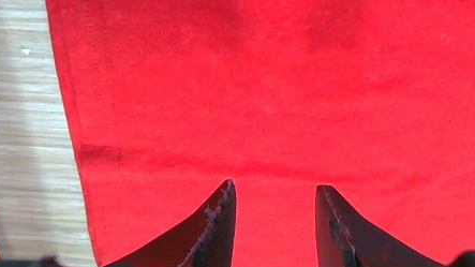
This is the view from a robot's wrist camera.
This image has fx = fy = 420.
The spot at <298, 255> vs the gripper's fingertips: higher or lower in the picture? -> Lower
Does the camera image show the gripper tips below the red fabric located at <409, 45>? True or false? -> True
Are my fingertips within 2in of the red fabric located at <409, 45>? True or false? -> False
